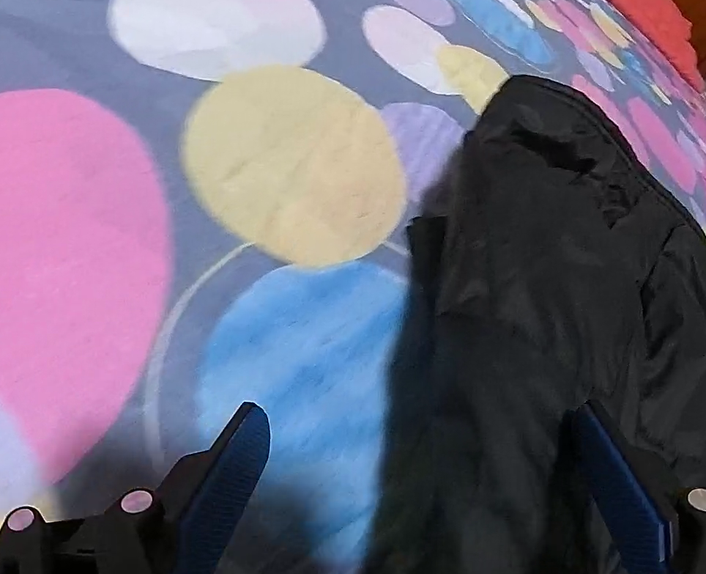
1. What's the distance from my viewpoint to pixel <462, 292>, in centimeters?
approx. 14.1 cm
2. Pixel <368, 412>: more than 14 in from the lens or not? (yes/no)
no
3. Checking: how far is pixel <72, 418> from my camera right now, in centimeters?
approx. 11.2 cm
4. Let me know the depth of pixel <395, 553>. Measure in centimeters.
approx. 13.3 cm
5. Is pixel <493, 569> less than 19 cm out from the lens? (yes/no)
yes
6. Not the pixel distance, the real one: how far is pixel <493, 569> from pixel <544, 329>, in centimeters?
approx. 7.6 cm
